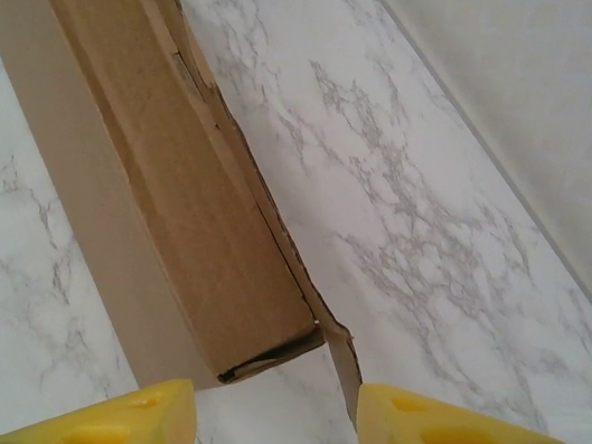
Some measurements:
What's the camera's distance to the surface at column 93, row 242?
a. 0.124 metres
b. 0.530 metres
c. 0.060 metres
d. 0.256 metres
d
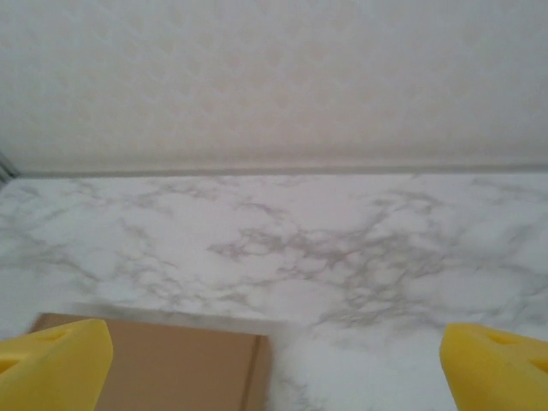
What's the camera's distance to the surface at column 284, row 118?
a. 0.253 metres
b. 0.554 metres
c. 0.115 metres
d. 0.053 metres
b
